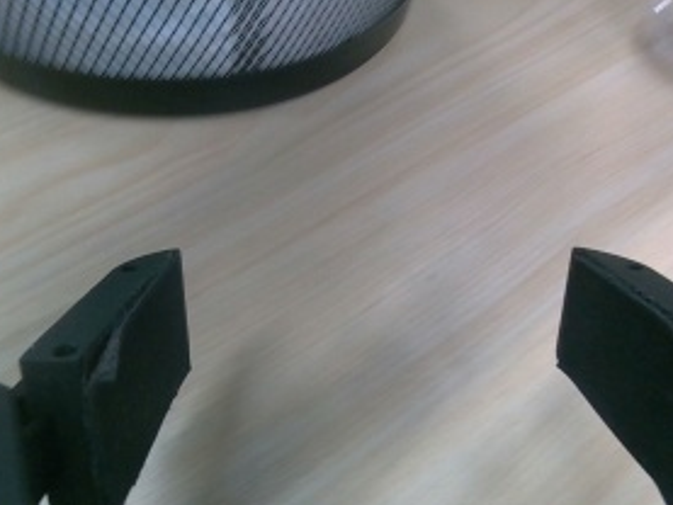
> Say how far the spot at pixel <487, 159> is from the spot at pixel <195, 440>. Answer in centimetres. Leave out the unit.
12
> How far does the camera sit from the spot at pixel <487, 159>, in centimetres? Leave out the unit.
17
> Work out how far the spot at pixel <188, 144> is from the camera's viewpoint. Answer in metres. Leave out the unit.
0.16
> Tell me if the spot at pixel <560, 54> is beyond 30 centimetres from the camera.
No.
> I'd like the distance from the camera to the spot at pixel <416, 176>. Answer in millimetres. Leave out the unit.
164
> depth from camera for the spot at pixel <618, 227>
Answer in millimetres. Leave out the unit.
161
